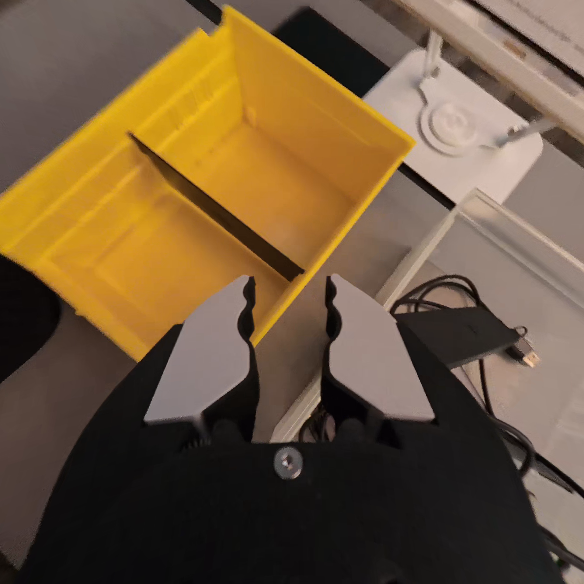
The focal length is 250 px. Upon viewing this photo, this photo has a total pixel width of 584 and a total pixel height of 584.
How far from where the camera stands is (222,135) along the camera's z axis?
305mm

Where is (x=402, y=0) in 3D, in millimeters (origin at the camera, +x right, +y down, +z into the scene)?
(86, -228, 192)

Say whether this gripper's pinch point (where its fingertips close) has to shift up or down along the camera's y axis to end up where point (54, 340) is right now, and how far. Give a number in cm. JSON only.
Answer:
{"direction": "down", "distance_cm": 5.8}

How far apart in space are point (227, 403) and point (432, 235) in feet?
0.710

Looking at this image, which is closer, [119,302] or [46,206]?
[46,206]

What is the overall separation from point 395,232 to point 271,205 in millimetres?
156

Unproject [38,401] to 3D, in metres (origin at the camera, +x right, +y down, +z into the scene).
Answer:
(-0.258, 0.112, 0.249)

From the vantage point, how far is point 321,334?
278 millimetres

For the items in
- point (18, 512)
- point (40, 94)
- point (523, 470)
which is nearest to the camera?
point (523, 470)

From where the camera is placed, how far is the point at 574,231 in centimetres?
31.6

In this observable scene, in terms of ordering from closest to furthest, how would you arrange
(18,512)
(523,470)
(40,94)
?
(523,470) → (18,512) → (40,94)

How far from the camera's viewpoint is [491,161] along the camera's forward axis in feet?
1.058

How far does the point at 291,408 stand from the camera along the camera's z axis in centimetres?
25.7

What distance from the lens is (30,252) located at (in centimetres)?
21.3

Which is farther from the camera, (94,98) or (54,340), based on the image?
(94,98)

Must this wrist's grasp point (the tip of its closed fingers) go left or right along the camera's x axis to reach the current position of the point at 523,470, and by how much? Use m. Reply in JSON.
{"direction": "right", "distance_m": 0.180}

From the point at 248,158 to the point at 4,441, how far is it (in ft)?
1.292

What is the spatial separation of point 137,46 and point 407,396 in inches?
19.69

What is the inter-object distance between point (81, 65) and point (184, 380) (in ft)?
1.537

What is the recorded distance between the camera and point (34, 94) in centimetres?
30.6

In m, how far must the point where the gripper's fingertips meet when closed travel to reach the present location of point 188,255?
0.183

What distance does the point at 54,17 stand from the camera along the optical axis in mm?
327

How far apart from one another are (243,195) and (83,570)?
0.306 metres

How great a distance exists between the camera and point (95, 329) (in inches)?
10.40

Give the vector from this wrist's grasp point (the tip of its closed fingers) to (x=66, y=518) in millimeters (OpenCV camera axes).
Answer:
(-41, 49, -99)

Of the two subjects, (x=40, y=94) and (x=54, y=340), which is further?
(x=40, y=94)

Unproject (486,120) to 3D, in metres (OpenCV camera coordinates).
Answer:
(0.260, -0.230, 0.327)
